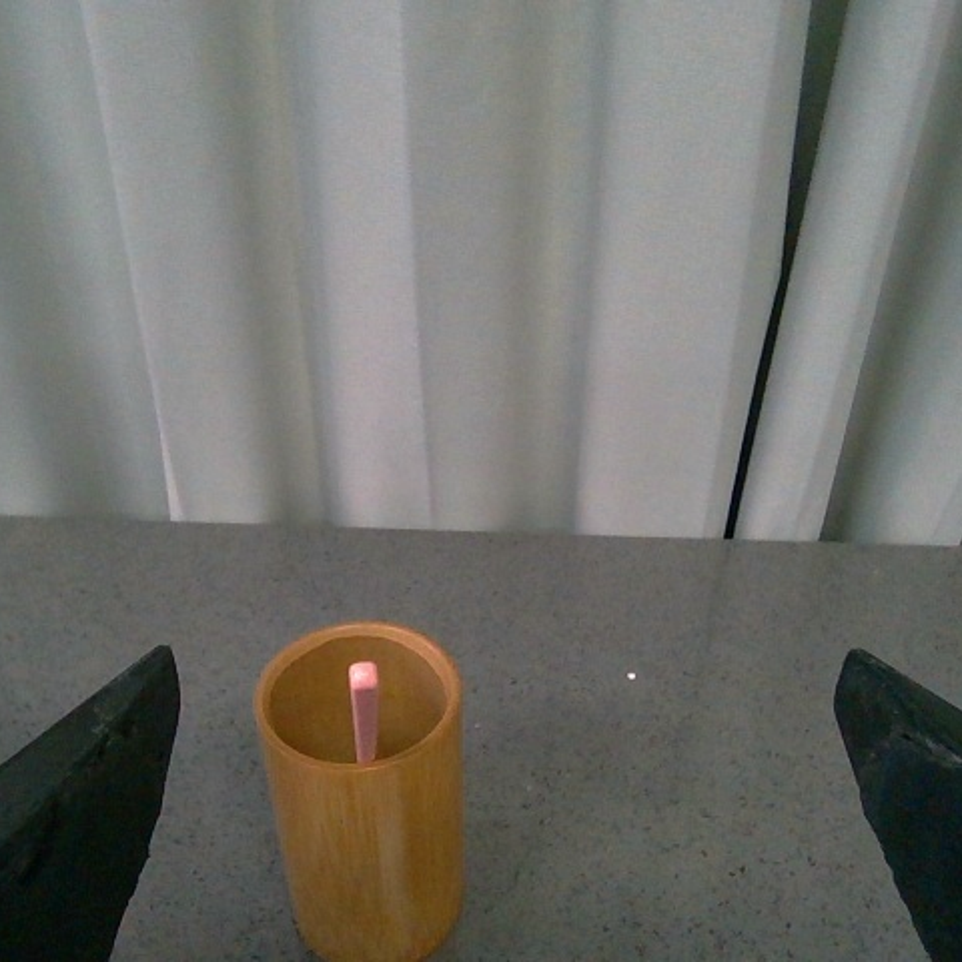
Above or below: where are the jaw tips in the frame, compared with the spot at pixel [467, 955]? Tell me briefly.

In the frame, the jaw tips are above the spot at pixel [467, 955].

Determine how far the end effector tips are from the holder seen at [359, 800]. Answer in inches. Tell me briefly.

Looks like 8.0 in.

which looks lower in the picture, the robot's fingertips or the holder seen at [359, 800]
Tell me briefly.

In the picture, the holder seen at [359, 800] appears lower than the robot's fingertips.

